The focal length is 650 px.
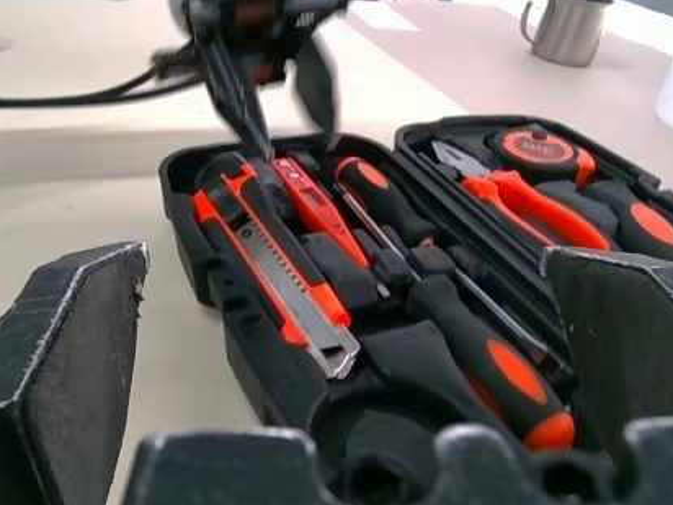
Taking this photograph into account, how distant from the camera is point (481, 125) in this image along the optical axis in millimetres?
444

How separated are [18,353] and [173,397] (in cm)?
18.8

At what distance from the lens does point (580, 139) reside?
1.446 ft

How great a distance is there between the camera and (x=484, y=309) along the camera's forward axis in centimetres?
28.9

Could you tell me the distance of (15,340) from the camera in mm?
64

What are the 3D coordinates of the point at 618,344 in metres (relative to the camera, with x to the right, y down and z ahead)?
(0.035, 0.011, 0.083)

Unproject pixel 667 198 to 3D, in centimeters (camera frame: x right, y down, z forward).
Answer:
(19.1, -3.2, 38.1)

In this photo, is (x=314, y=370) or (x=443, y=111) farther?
(x=443, y=111)

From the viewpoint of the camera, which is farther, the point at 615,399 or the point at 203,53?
the point at 203,53

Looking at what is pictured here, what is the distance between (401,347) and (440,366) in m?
0.02

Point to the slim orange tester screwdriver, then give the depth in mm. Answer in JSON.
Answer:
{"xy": [312, 198], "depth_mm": 336}

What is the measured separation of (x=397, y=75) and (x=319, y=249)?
343 millimetres

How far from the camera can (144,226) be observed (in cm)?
32.9

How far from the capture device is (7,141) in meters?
0.37

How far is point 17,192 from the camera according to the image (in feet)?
1.09

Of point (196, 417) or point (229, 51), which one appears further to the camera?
point (229, 51)

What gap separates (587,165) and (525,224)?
0.328 ft

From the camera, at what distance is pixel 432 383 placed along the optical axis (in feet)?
0.78
